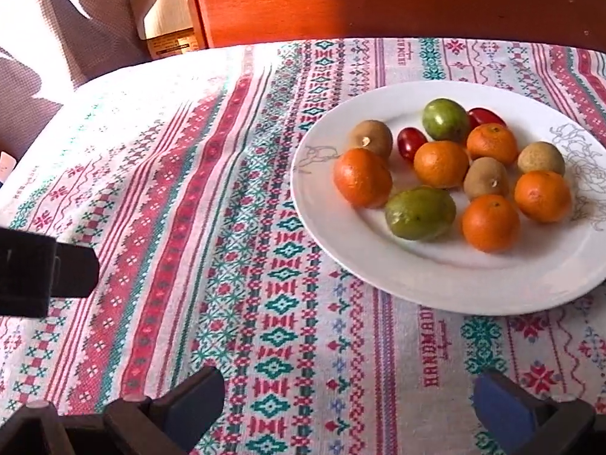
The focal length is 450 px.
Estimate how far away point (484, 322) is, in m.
0.202
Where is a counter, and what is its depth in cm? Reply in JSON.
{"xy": [265, 255], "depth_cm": 24.1}
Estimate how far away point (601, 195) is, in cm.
23.8
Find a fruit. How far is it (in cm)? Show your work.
Position in the image: (443, 163)
Edges: (414, 160), (467, 168)
Apparent size = sqrt((467 - 414)^2 + (168 - 160)^2) = 54 px
True size: about 3.0 cm
Distance from the camera = focal length * true size / apparent size = 450 * 3.0 / 54 = 25.0 cm
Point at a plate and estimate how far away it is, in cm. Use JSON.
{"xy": [476, 284], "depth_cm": 20.6}
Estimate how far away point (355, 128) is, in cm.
26.2
